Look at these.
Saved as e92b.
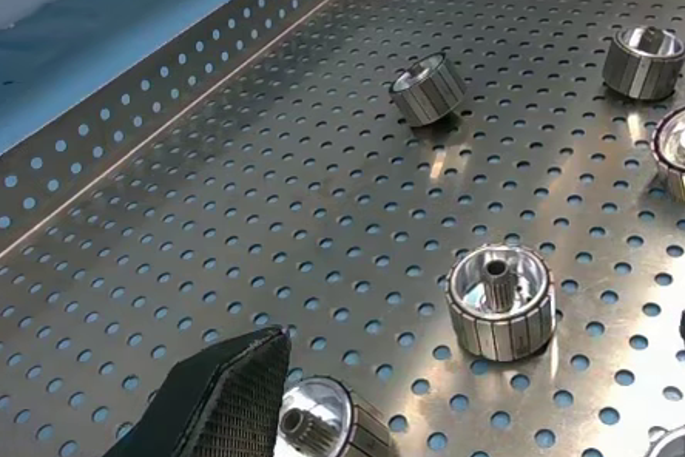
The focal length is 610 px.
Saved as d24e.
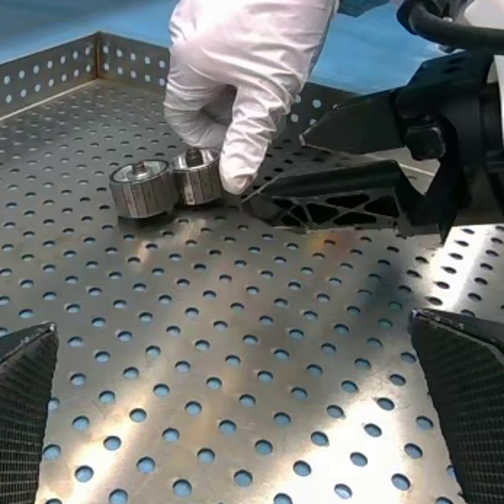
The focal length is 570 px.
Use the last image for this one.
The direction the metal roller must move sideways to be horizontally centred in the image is right.
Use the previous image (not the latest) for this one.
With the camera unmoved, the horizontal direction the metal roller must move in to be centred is left.
